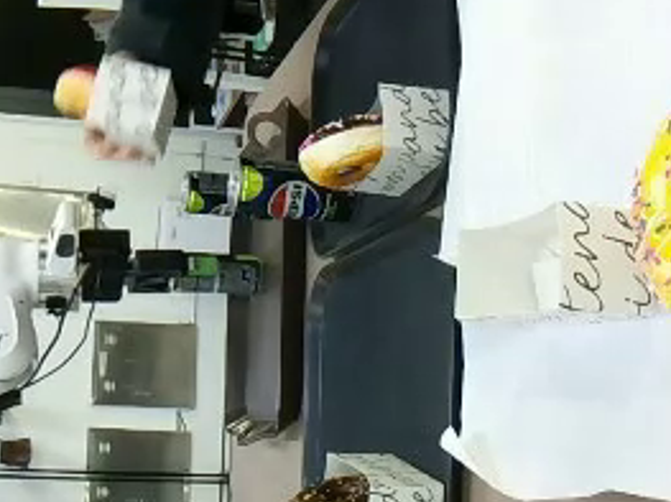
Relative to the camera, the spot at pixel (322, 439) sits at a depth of 90 centimeters.
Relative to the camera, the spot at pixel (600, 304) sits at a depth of 41 centimeters.
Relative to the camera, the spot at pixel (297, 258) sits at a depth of 103 centimeters.
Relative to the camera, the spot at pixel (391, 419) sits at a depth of 74 centimeters.
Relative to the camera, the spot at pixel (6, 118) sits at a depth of 394 centimeters.
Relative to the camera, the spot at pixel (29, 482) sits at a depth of 345 centimeters.
